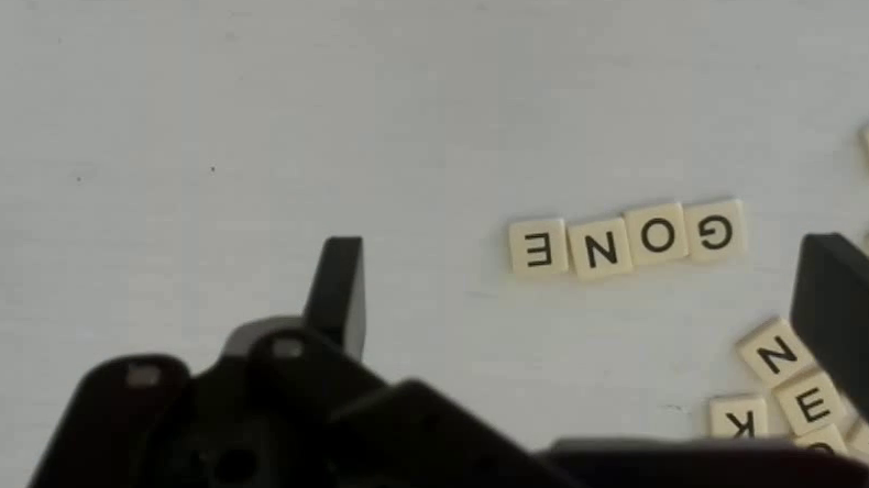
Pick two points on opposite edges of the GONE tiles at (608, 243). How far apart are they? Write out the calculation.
Real span ≈ 7.7 cm
Edge pixels: (510, 255), (744, 227)
Span in the image = √((744 - 510)² + (255 - 227)²) = 236 px
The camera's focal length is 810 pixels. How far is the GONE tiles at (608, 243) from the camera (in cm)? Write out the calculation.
Depth = focal length × real span / span in the image = 810 × 7.7 / 236 = 26.4 cm
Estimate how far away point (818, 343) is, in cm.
15.2
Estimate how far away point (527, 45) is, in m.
0.255
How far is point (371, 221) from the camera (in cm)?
27.0
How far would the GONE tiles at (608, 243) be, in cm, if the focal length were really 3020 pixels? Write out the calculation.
Depth = focal length × real span / span in the image = 3020 × 7.7 / 236 = 98.5 cm
